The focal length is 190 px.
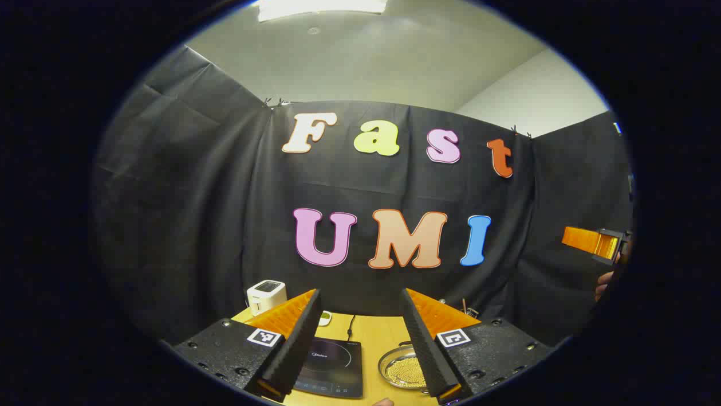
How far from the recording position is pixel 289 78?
148.4 centimetres

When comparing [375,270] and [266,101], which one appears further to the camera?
[266,101]

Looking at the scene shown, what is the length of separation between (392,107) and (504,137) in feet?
2.570

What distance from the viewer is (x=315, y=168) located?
0.891 meters

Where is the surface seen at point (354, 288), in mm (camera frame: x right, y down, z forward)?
(-28, 457, 781)

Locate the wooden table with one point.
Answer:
(381,332)

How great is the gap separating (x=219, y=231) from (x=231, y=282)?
1.011 feet

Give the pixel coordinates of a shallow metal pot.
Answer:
[401,370]

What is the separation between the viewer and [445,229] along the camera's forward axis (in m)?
0.798

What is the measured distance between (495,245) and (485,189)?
13.88 inches

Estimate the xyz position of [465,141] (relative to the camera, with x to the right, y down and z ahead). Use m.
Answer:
(0.595, -0.402, 0.862)

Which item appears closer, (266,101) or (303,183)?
(303,183)

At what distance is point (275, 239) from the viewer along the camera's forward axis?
822mm

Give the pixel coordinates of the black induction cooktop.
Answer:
(330, 365)

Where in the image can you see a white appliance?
[265, 294]

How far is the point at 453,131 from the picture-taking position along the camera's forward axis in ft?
2.890

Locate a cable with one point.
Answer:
(349,330)

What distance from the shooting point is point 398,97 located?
1.672 meters

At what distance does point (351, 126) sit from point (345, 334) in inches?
46.53

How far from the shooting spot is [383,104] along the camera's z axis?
997mm

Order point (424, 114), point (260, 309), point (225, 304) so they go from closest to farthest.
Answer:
point (260, 309)
point (225, 304)
point (424, 114)

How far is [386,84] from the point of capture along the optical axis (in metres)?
1.574
